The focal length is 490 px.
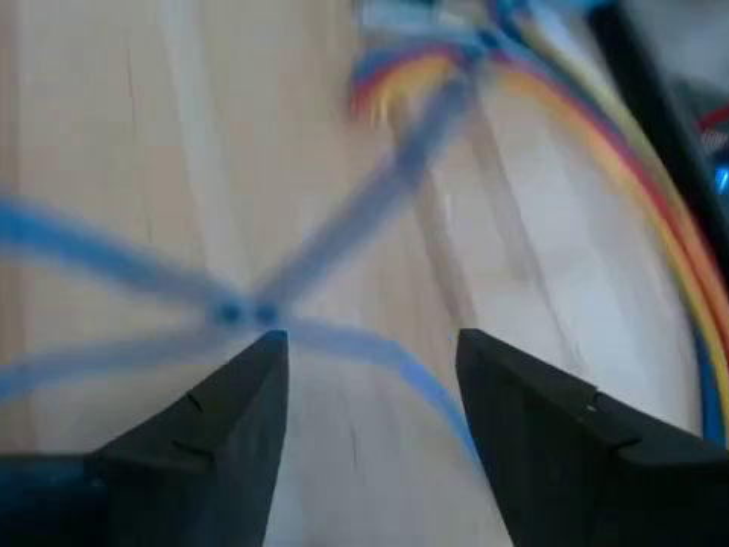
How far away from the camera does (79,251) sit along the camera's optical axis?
0.10 metres

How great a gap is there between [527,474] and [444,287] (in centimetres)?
8.6

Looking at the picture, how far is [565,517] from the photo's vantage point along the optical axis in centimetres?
7.0

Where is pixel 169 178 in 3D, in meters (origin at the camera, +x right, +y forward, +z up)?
(-0.048, 0.116, 0.023)

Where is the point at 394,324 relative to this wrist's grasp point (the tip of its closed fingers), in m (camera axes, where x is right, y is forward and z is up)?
(0.007, 0.034, 0.004)

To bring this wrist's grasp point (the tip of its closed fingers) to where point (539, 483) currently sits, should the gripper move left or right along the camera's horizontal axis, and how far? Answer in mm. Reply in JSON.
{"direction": "right", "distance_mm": 25}

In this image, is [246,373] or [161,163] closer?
[246,373]

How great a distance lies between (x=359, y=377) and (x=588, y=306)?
0.401 ft

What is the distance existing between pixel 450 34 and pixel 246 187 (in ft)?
0.42

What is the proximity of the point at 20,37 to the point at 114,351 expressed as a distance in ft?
0.25

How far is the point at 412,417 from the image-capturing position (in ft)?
0.45

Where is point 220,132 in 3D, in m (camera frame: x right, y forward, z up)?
(-0.039, 0.130, 0.038)

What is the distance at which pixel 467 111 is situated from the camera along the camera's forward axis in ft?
0.67

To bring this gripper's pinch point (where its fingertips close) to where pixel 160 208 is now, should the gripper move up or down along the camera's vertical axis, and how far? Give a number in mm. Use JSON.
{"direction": "up", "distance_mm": 33}

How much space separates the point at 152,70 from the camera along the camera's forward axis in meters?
0.12

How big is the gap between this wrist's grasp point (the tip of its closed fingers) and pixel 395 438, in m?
0.03

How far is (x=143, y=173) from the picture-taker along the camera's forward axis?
113 millimetres

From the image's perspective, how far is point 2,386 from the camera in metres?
0.08

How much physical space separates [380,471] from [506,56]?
0.19 m

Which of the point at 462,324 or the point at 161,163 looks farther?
the point at 462,324

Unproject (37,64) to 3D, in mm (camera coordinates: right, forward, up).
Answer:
(-75, 106, 48)

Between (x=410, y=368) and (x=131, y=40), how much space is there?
116 millimetres

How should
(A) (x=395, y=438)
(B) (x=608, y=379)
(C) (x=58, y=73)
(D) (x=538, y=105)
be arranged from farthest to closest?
(D) (x=538, y=105), (B) (x=608, y=379), (A) (x=395, y=438), (C) (x=58, y=73)

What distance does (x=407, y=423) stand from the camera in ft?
0.44

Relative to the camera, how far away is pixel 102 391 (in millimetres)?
93

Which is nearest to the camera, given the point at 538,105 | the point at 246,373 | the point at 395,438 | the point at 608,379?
the point at 246,373

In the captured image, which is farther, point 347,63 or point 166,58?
point 347,63
